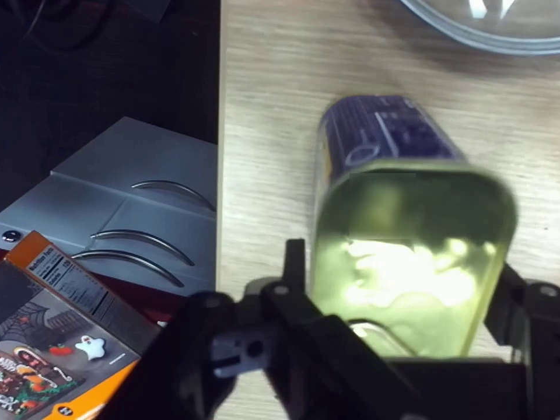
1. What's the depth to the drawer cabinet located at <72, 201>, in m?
Approximately 0.665 m.
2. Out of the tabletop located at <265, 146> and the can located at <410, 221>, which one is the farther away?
The tabletop is further away.
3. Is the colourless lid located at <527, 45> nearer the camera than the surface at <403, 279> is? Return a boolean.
false
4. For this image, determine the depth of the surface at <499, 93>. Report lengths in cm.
About 17.6 cm.
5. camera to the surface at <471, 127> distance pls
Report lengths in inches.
Looks like 7.2 in.
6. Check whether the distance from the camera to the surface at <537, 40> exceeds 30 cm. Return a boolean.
false
